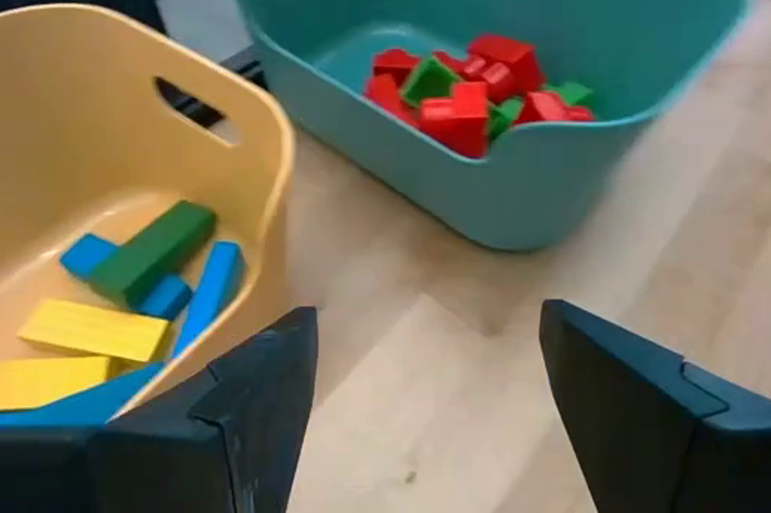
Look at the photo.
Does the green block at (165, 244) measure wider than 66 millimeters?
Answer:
No
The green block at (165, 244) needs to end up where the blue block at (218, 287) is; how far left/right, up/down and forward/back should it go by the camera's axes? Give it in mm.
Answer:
Right 34 millimeters, down 23 millimeters, back 14 millimeters
